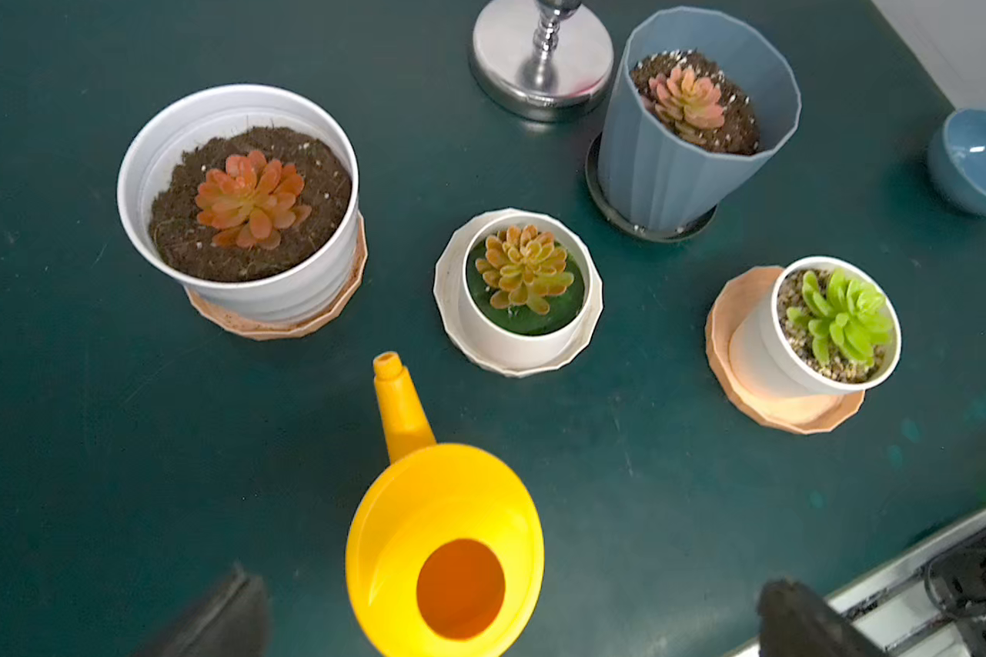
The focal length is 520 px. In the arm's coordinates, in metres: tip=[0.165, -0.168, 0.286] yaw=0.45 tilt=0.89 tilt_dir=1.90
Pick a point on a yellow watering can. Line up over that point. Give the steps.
Yellow watering can: at (446, 555)
Spot straight below the gripper: (461, 577)
Error right in the picture ≈ -0.008 m
Error up in the picture ≈ 0.009 m
Picture right, in the arm's axes = (cos(yaw), sin(yaw)) = (cos(0.45), sin(0.45)) = (0.900, 0.435)
Picture up, in the arm's axes = (-sin(yaw), cos(yaw)) = (-0.435, 0.900)
Move = error right × picture right + error up × picture up = -0.008 × (0.900, 0.435) + 0.009 × (-0.435, 0.900) = (-0.011, 0.005) m
New position = tip + move = (0.165, -0.168) + (-0.011, 0.005) = (0.154, -0.163) m
Distance to move = √((-0.011)² + 0.005²) = 0.012 m
Lined up to begin with (within 0.02 m)? 0.012 < 0.02, so yes
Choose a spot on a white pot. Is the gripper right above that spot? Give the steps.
White pot: at (292, 295)
Spot straight below the gripper: (461, 577)
Error right in the picture ≈ -0.105 m
Error up in the picture ≈ 0.142 m
Picture right, in the arm's axes = (cos(yaw), sin(yaw)) = (cos(0.45), sin(0.45)) = (0.900, 0.435)
Picture up, in the arm's axes = (-sin(yaw), cos(yaw)) = (-0.435, 0.900)
Move = error right × picture right + error up × picture up = -0.105 × (0.900, 0.435) + 0.142 × (-0.435, 0.900) = (-0.156, 0.082) m
New position = tip + move = (0.165, -0.168) + (-0.156, 0.082) = (0.009, -0.086) m
Distance to move = √((-0.156)² + 0.082²) = 0.176 m
Lined up (within 0.02 m)? 0.176 ≥ 0.02, so no
